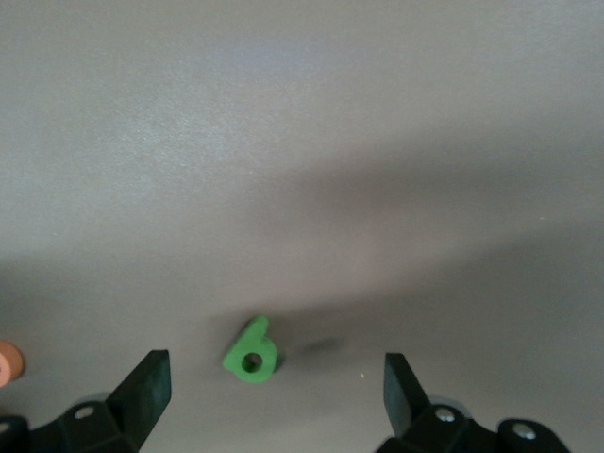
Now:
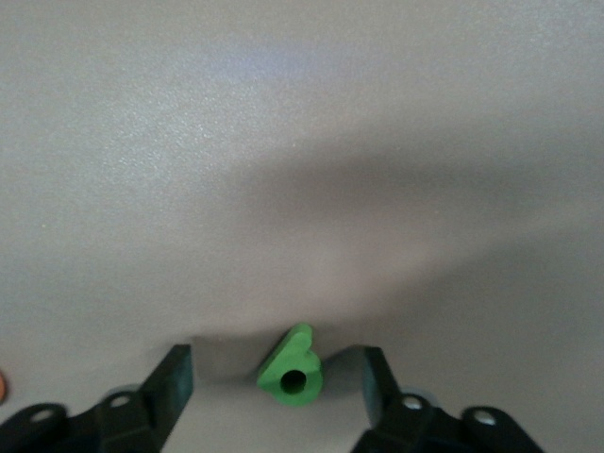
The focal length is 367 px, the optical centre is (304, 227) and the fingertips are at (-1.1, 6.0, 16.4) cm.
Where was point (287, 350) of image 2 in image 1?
[246, 336]
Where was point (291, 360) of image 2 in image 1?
[249, 344]
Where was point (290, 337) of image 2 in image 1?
[249, 326]
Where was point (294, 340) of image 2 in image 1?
[252, 328]
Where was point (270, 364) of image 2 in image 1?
[233, 348]
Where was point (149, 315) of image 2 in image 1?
[139, 307]
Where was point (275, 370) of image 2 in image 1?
[237, 352]
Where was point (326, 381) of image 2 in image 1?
[281, 363]
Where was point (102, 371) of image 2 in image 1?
[100, 352]
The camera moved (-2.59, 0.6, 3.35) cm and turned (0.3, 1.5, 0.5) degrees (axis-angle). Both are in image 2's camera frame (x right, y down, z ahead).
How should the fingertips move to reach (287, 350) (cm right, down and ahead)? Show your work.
In image 1: (246, 336)
Lens distortion: small
With the camera's turn undone = (246, 336) rotated by (-0.3, -1.5, -0.5) degrees = (237, 339)
Shift in x = 237 - 287 = -50 px
Pixels from centre = 237 - 304 = -67 px
Depth = (focal length · move right - pixels from centre · move ahead) / shift = (367 · (-2.59) - (-67) · 3.35) / (-50) = (-950.53 - (-224.45)) / (-50) = -726.08 / (-50) = 14.5 cm
Right of the camera = (x - centre x) · depth / focal length = (287 - 304) · 14.5 / 367 = -0.7 cm
Down from the camera = (y - centre y) · depth / focal length = (350 - 227) · 14.5 / 367 = 4.9 cm
Offset = (right, down, depth) - fingertips = (-0.7, 4.9, 14.5) - (-1.1, 6.0, 16.4) = (0.4, -1.1, -1.9) cm
Between the fingers? maybe
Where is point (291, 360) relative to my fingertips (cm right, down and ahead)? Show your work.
In image 1: (249, 344)
Lens distortion: small
With the camera's turn undone = (249, 344) rotated by (-0.3, -1.5, -0.5) degrees = (240, 347)
Shift in x = 240 - 291 = -51 px
Pixels from centre = 240 - 304 = -64 px
Depth = (focal length · move right - pixels from centre · move ahead) / shift = (367 · (-2.59) - (-64) · 3.35) / (-51) = (-950.53 - (-214.4)) / (-51) = -736.13 / (-51) = 14.4 cm
Right of the camera = (x - centre x) · depth / focal length = (291 - 304) · 14.4 / 367 = -0.5 cm
Down from the camera = (y - centre y) · depth / focal length = (360 - 227) · 14.4 / 367 = 5.2 cm
Offset = (right, down, depth) - fingertips = (-0.5, 5.2, 14.4) - (-1.1, 6.0, 16.4) = (0.6, -0.8, -2.0) cm
Between the fingers? yes
